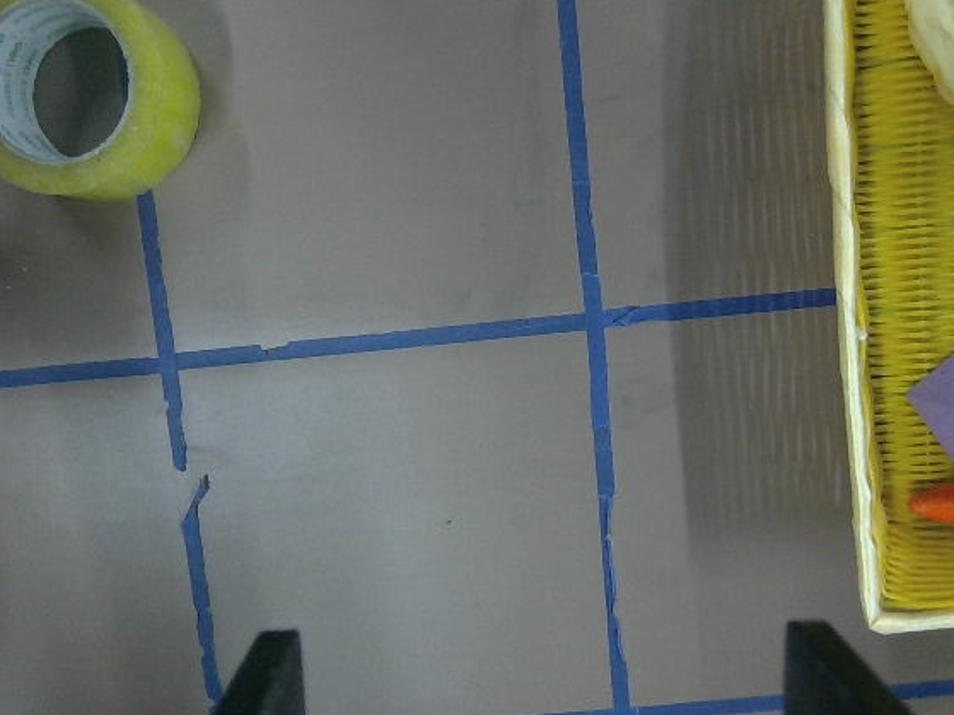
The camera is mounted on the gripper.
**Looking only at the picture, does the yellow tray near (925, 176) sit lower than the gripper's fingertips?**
no

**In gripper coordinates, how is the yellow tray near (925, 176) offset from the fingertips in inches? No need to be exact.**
9 to the right, then 5 up, then 11 forward

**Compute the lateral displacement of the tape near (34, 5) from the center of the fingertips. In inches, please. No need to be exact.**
9 to the left

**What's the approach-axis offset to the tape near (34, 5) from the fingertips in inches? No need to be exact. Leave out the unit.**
10

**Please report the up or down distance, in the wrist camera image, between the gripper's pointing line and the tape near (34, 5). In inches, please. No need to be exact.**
8 up

